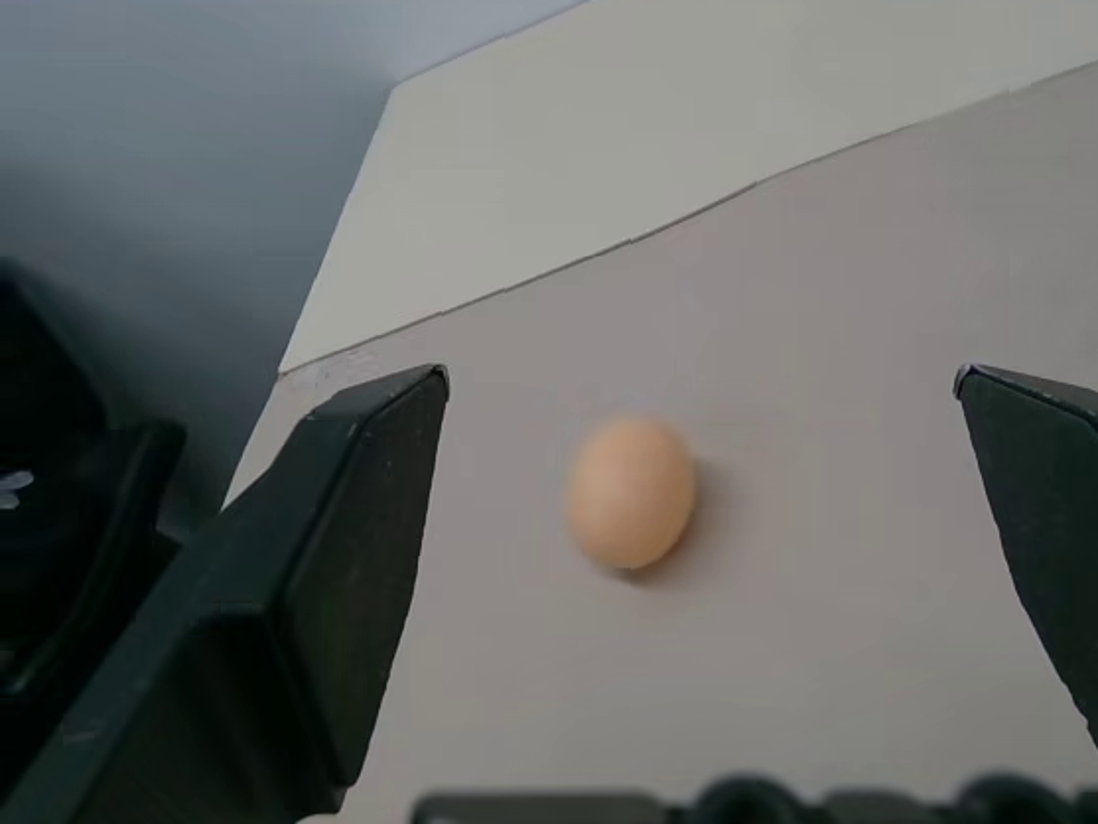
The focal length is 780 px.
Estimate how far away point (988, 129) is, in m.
0.336
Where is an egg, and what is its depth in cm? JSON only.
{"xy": [631, 491], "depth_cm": 23.2}
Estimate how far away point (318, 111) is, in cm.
73.8
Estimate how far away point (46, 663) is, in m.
0.608
